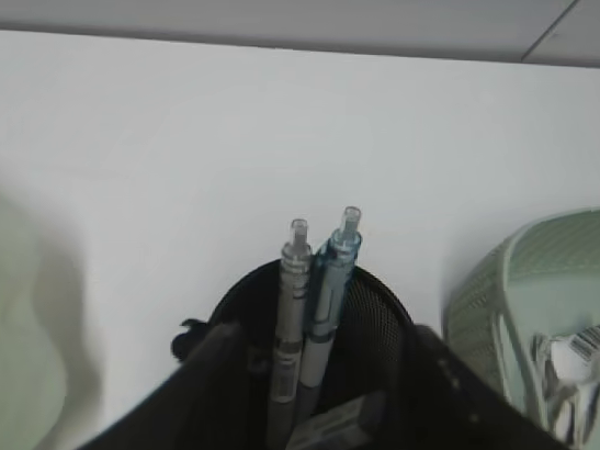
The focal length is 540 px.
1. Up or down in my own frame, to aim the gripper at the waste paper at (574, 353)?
down
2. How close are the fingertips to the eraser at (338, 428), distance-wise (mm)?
94 mm
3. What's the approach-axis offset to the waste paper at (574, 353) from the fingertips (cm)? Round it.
17 cm
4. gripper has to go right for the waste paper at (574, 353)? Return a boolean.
true
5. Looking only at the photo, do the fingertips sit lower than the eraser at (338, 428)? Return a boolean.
false
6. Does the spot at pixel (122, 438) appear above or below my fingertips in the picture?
below
